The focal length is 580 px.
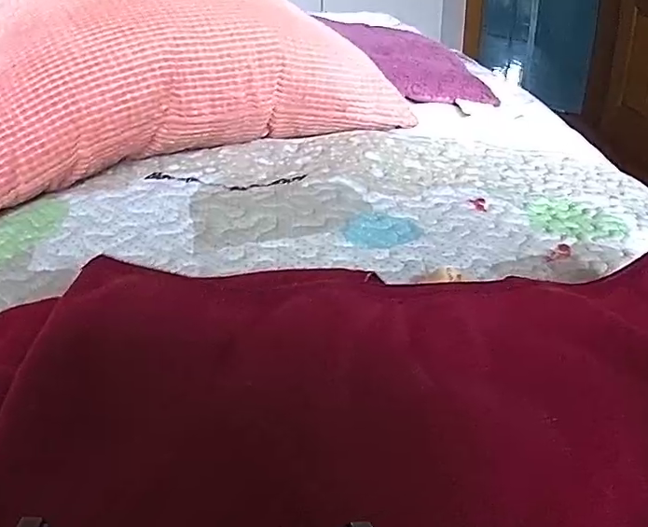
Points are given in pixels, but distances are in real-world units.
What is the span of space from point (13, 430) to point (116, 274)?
0.280 ft

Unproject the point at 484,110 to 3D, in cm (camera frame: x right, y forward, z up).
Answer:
(20.2, 68.0, 19.4)

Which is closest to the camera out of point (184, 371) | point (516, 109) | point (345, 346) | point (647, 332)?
point (184, 371)

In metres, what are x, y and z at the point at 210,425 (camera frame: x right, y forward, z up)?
(-0.038, 0.184, -0.054)

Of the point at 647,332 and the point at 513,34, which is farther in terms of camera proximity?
the point at 513,34

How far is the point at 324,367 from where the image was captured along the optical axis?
217 millimetres

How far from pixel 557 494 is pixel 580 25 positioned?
3313mm

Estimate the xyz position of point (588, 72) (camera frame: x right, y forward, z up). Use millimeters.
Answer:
(1544, 2935, 1151)

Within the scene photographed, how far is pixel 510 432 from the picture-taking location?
0.672ft

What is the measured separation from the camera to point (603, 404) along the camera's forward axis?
0.22 meters

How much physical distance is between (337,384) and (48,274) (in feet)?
0.65

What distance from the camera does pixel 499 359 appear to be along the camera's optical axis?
0.782 ft

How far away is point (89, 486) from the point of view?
0.15m

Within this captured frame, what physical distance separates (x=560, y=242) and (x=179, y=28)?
1.048 feet

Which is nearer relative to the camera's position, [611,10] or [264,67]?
[264,67]

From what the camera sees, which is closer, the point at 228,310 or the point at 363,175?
the point at 228,310

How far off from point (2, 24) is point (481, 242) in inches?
15.93

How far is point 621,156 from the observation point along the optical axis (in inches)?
101.55

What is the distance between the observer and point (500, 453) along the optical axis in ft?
0.64

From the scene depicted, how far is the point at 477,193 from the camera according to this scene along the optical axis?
1.496 ft

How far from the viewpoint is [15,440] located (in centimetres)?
15.5

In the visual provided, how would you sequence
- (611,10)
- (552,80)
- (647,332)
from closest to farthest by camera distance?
(647,332) < (611,10) < (552,80)

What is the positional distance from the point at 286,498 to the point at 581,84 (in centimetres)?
342.1
